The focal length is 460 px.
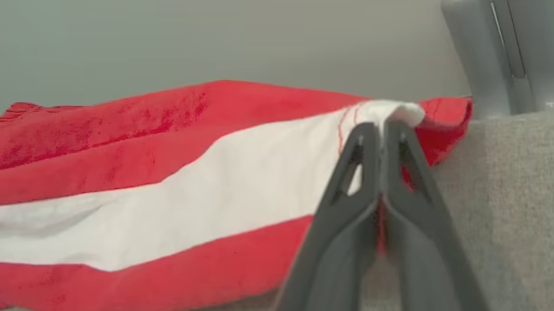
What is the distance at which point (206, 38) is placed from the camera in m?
0.562

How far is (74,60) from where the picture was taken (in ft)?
2.234

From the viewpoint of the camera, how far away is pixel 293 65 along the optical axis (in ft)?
1.818

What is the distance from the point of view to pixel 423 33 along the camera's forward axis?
1.498 ft

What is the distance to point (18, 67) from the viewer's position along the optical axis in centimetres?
74.0

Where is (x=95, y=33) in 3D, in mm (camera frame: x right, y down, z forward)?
(-227, -156, 621)

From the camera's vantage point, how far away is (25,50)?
2.286 feet

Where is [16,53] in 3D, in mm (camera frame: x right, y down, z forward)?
(-362, -146, 708)

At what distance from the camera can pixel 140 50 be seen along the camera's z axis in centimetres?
61.9

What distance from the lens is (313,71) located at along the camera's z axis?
0.552 metres

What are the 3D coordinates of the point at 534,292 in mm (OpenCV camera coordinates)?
(74, 40, 126)

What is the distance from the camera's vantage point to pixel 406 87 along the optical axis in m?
0.527
